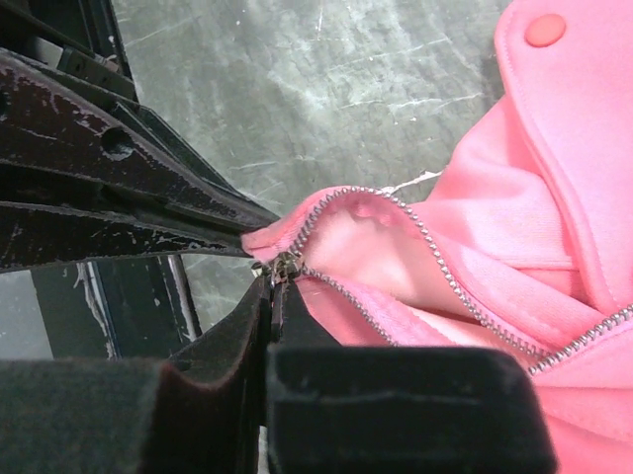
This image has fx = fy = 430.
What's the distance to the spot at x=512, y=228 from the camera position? Roughly 158 mm from the viewpoint.
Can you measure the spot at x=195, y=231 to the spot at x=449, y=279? The distance is about 85 mm.
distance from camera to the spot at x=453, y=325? Approximately 148 mm.
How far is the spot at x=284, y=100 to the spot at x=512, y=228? About 149 mm apart.
